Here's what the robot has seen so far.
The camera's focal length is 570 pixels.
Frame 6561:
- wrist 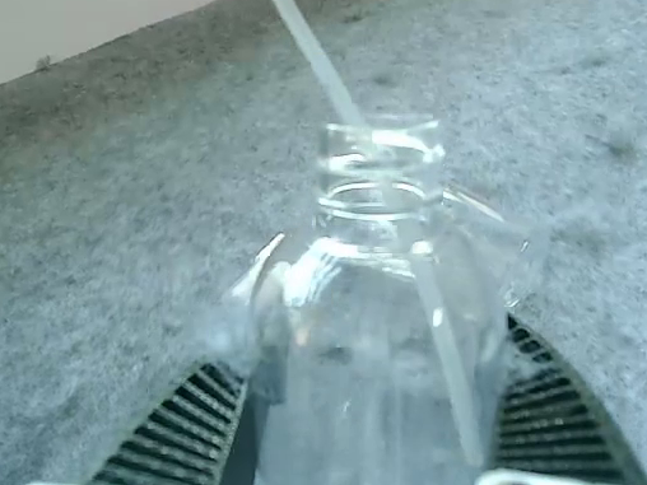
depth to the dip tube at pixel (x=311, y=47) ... 17.9 inches
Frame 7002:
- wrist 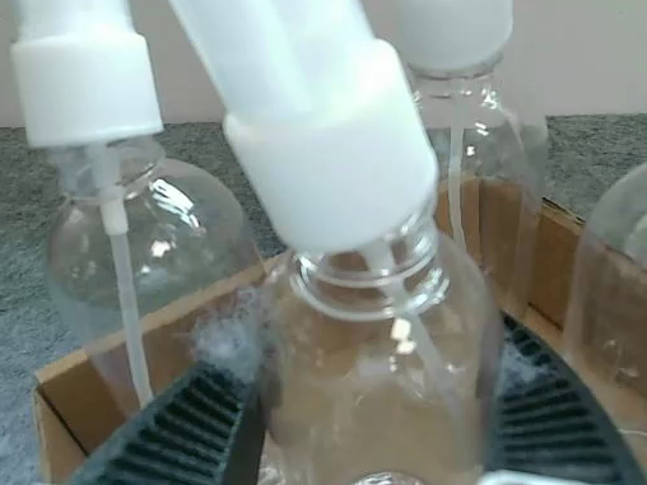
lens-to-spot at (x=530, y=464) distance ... 3.0 inches
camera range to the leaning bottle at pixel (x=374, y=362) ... 3.4 inches
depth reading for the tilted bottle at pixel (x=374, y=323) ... 3.4 inches
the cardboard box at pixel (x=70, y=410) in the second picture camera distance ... 6.1 inches
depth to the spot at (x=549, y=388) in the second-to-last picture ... 3.8 inches
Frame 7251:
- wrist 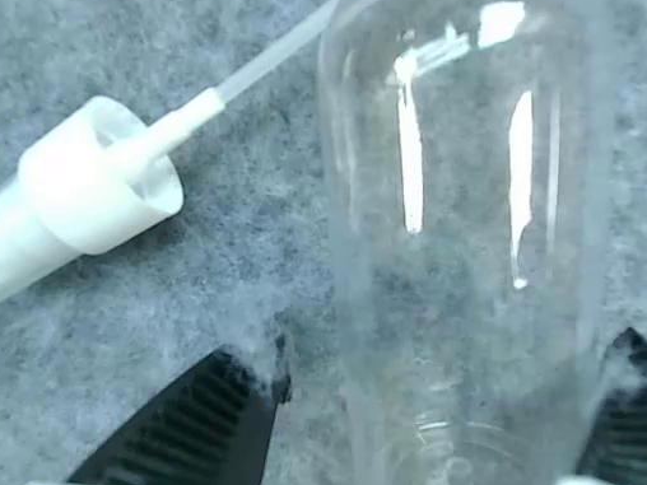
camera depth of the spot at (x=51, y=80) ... 4.2 inches
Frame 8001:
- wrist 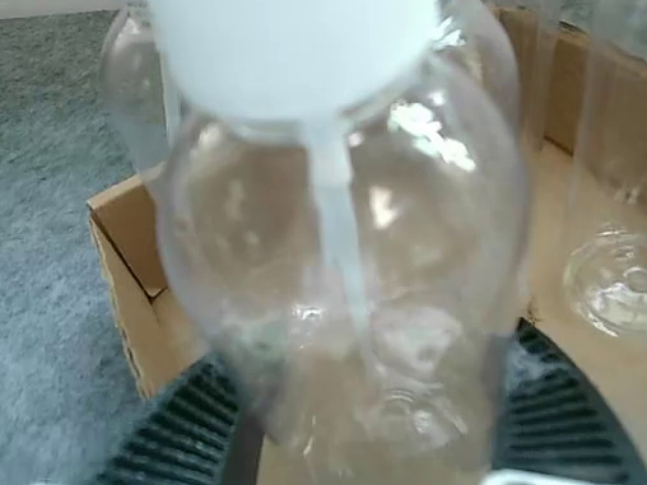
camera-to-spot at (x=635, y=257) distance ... 6.7 inches
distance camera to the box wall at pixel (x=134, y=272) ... 7.1 inches
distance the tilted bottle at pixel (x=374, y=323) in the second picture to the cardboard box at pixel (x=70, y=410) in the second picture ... 4.3 inches
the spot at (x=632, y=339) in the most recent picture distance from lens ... 6.1 inches
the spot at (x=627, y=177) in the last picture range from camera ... 6.9 inches
